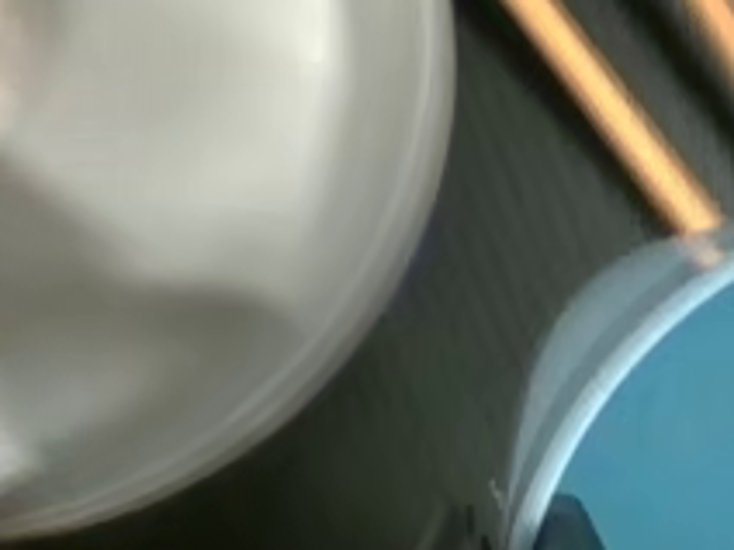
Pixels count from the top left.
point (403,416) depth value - 24.4 cm.
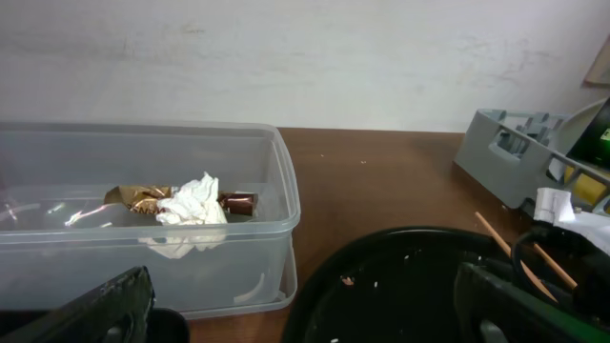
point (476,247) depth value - 36.1 cm.
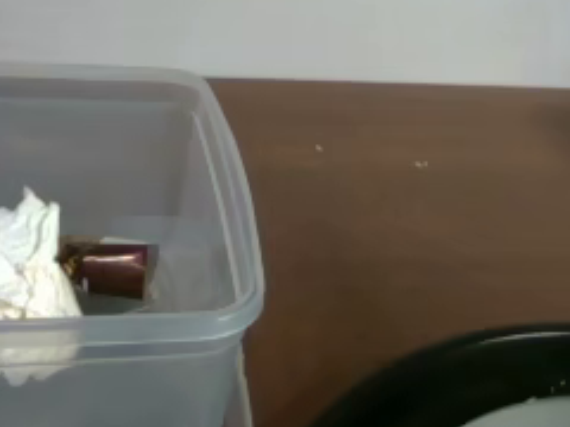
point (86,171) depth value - 38.0 cm.
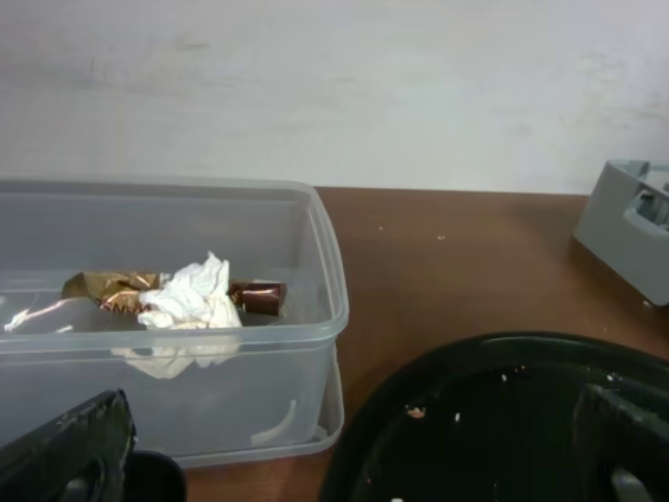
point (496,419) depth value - 30.6 cm.
